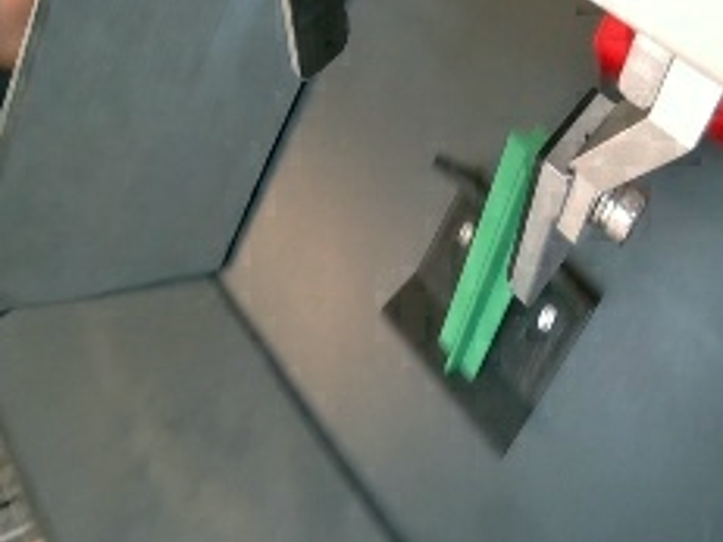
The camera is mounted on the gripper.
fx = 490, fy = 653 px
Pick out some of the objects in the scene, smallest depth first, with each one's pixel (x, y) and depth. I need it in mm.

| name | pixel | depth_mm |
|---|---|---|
| green plastic part | [483, 296] | 313 |
| black mounting plate | [530, 346] | 357 |

